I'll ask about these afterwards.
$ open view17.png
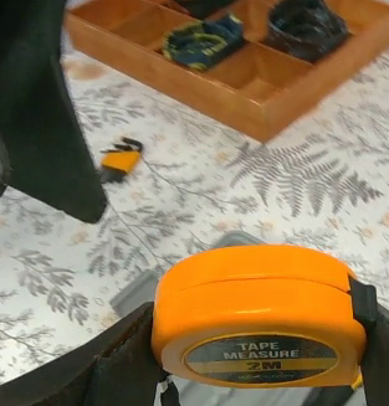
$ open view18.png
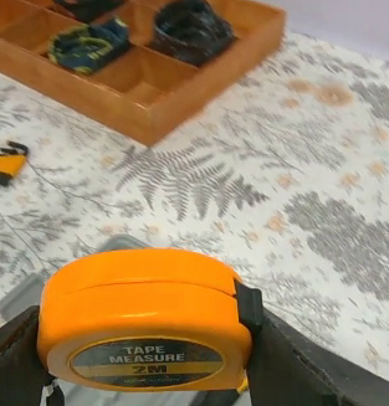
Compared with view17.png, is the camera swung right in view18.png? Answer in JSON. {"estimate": "yes"}
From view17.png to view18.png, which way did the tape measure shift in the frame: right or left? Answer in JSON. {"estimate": "left"}
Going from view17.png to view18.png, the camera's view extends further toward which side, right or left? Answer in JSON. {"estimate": "right"}
